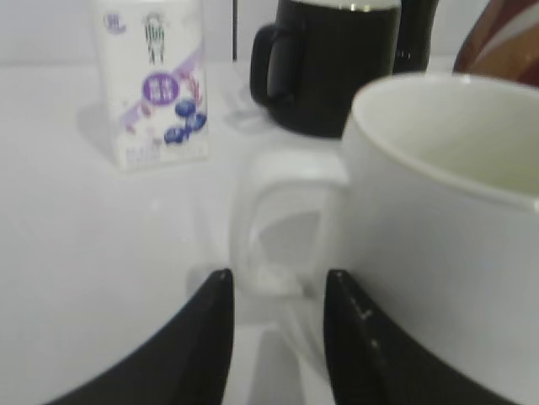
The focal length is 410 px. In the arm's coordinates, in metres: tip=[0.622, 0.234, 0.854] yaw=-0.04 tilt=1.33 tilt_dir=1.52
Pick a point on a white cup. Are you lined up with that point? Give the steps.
White cup: pixel (431, 221)
Going straight down, the gripper lands at: (270, 376)
Gap right in the image ≈ 0.030 m
Gap up in the image ≈ -0.006 m (as if seen from straight overhead; perspective puts the point's pixel above the landing spot)
Image right, in the arm's axes = (cos(yaw), sin(yaw)) = (cos(-0.04), sin(-0.04)) = (0.999, -0.040)
Image up, in the arm's axes = (-sin(yaw), cos(yaw)) = (0.040, 0.999)
Move = gap right * image right + gap up * image up = 0.030 * (0.999, -0.040) + (-0.006) * (0.040, 0.999) = (0.030, -0.007) m
New position = tip + move = (0.622, 0.234) + (0.030, -0.007) = (0.652, 0.227) m
Length of the move = sqrt(0.030^2 + (-0.007)^2) = 0.031 m
Lined up (within 0.02 m)? 0.031 >= 0.02, so no
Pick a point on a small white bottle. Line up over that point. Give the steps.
Small white bottle: pixel (150, 40)
Going straight down, the gripper lands at: (270, 376)
Gap right in the image ≈ -0.065 m
Gap up in the image ≈ 0.127 m
Image right, in the arm's axes = (cos(yaw), sin(yaw)) = (cos(-0.04), sin(-0.04)) = (0.999, -0.040)
Image up, in the arm's axes = (-sin(yaw), cos(yaw)) = (0.040, 0.999)
Move = gap right * image right + gap up * image up = -0.065 * (0.999, -0.040) + 0.127 * (0.040, 0.999) = (-0.060, 0.129) m
New position = tip + move = (0.622, 0.234) + (-0.060, 0.129) = (0.562, 0.363) m
Length of the move = sqrt((-0.060)^2 + 0.129^2) = 0.142 m
Lined up to begin with (within 0.02 m)? 0.142 >= 0.02, so no
